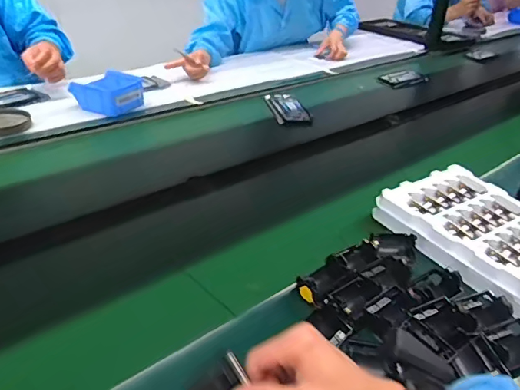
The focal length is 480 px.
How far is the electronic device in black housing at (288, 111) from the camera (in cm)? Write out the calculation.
Edges: (264, 96), (311, 123)
True size: about 14.5 cm
Size in pixels = sqrt((311 - 264)^2 + (123 - 96)^2) = 54 px
Depth = focal length * true size / size in pixels = 480 * 14.5 / 54 = 128.9 cm
